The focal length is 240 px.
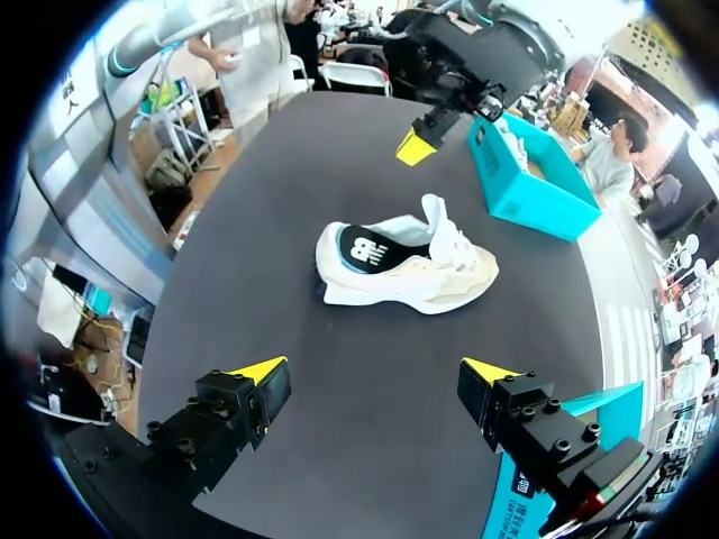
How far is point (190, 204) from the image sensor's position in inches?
52.55

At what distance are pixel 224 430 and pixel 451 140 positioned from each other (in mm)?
776

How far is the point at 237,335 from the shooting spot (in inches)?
12.28

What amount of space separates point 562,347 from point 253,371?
1.700 ft

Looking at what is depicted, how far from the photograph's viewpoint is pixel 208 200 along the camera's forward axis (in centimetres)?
42.3

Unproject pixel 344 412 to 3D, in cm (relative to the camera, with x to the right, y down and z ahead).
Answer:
(-4.2, 18.7, 28.4)

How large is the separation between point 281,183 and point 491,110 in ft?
1.446

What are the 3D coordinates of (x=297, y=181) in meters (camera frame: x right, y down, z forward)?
(-0.169, -0.206, 0.464)

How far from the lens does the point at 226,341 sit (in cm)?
30.4

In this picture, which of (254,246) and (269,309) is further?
(254,246)

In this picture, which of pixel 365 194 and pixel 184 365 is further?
pixel 365 194

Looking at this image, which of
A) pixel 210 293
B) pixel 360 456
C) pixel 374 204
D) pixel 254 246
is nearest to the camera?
pixel 360 456

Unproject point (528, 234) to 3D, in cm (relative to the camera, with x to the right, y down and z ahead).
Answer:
(36.5, -10.0, 47.2)

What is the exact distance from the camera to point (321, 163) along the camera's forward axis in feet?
1.632

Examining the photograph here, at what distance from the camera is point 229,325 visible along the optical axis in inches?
12.46

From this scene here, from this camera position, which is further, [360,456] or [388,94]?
[388,94]

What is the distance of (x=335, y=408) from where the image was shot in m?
0.285

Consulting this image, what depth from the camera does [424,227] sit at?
1.052 feet

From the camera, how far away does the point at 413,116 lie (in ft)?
2.179

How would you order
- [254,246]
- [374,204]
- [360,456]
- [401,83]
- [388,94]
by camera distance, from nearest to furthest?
[360,456]
[254,246]
[374,204]
[388,94]
[401,83]

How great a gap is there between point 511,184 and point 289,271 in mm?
449

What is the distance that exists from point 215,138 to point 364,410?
9.005ft

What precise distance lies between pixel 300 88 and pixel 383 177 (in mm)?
1800
